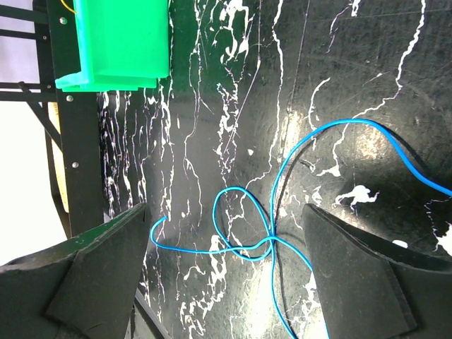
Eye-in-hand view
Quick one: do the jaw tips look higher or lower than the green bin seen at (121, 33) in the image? Lower.
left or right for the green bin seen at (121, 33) Left.
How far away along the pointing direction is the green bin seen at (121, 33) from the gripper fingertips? 156 mm.
